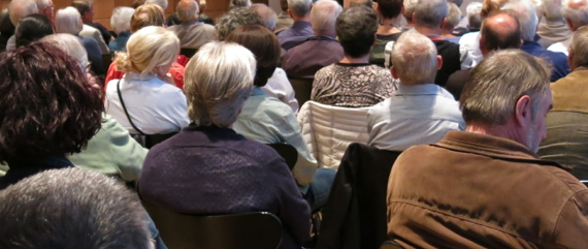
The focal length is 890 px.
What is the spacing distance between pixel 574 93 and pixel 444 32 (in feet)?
13.2

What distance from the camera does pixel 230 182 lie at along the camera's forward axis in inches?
108

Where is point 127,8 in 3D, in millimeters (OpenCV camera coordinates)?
(-1443, -1001, 7572)

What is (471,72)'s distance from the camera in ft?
8.84

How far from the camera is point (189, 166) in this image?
278 centimetres

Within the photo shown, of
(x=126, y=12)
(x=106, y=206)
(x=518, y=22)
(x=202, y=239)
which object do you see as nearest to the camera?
(x=106, y=206)

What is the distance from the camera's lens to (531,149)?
2.60m

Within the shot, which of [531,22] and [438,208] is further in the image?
[531,22]

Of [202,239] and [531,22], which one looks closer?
[202,239]

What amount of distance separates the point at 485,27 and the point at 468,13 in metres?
3.21

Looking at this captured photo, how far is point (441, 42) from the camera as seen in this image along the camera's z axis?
19.0 ft

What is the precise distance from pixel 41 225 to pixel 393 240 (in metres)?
1.69

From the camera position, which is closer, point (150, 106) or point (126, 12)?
point (150, 106)

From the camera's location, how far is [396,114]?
3.68m

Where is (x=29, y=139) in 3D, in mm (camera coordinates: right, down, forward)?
(-653, 39, 2141)

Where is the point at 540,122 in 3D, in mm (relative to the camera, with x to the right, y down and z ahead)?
(702, -7, 2622)

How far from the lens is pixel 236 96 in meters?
2.98

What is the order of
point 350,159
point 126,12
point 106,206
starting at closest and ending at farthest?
point 106,206, point 350,159, point 126,12

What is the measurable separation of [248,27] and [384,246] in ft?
7.13

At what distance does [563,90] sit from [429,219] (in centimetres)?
136

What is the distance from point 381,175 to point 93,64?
3541 mm

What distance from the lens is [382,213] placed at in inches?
139

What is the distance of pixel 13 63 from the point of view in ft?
7.34
